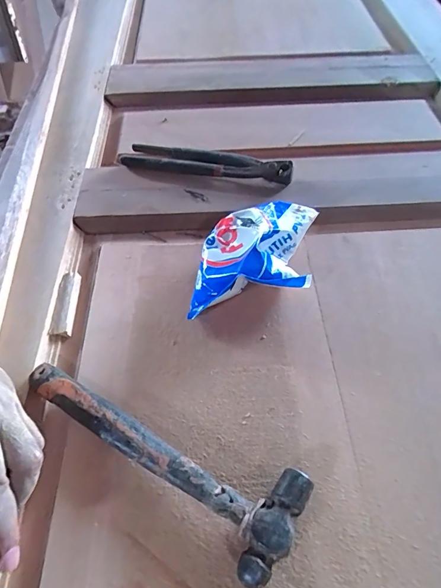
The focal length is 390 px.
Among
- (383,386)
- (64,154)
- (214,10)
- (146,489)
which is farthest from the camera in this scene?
(214,10)

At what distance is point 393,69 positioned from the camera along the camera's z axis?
69.0 centimetres

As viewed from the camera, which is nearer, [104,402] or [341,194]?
[104,402]

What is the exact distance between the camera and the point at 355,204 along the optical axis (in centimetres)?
47.6

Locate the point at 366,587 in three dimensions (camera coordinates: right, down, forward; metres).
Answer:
(0.098, 0.198, 0.265)

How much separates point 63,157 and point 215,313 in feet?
1.084

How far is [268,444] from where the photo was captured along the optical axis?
322mm

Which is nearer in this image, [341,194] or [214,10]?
[341,194]

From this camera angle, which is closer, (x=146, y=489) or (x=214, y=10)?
(x=146, y=489)

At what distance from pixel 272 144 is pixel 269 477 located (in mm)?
432

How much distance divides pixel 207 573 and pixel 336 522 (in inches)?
3.86

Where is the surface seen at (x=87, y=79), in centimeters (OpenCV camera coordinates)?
(-22.3, -36.0, 66.1)

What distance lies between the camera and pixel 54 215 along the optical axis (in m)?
0.467

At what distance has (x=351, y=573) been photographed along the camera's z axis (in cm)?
27.0

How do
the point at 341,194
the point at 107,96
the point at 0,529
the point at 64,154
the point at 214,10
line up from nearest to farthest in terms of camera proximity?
the point at 0,529 → the point at 341,194 → the point at 64,154 → the point at 107,96 → the point at 214,10

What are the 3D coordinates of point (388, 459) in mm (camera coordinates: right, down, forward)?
(132, 130, 310)

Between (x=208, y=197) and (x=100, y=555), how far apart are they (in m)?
0.372

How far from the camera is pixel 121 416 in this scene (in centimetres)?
31.8

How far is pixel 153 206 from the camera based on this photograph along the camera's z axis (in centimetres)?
48.4

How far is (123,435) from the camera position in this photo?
30.8cm

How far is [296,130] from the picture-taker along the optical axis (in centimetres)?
57.5

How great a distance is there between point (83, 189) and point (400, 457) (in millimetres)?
456

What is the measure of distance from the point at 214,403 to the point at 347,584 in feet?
0.511
